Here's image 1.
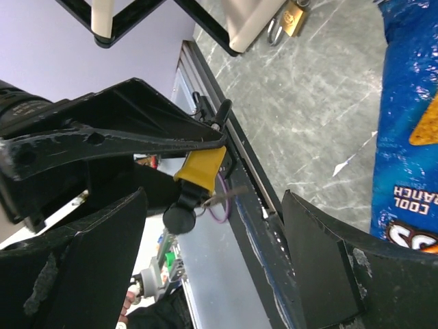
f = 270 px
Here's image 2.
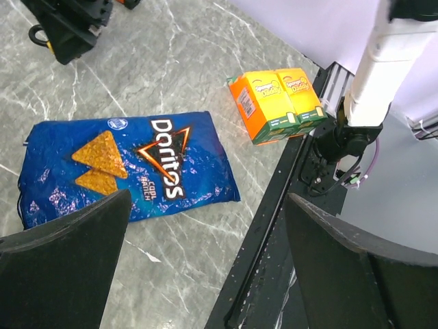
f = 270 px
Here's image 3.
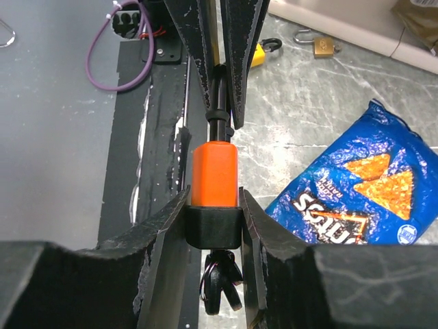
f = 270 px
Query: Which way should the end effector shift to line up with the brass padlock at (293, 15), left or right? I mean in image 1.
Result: right
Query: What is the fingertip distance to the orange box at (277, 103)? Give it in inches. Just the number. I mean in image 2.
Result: 15.3
